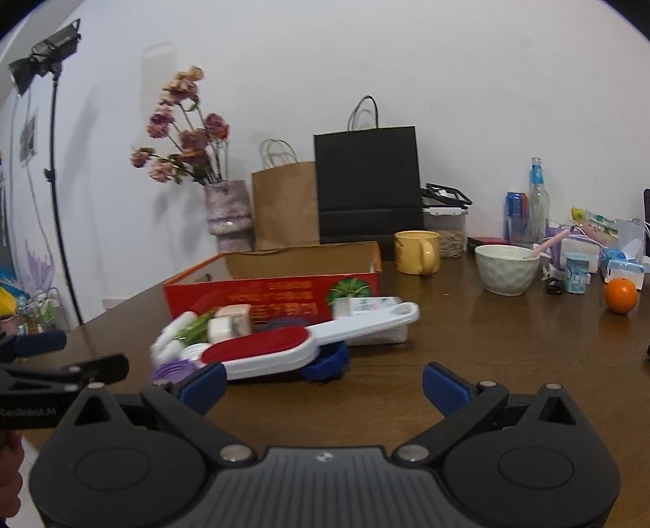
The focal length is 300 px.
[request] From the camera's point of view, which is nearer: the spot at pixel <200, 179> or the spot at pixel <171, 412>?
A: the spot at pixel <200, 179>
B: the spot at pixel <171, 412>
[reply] B
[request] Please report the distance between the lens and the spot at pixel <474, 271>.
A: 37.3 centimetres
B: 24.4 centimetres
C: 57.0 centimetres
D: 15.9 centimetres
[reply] C
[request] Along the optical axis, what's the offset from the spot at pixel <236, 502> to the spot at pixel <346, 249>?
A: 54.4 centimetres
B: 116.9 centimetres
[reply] A
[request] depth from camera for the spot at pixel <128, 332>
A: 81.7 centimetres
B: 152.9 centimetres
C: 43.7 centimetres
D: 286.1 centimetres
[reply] C
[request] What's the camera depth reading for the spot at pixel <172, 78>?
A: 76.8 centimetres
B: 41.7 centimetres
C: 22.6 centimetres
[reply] A
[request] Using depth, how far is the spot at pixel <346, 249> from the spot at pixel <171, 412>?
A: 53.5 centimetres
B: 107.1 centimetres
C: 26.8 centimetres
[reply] A
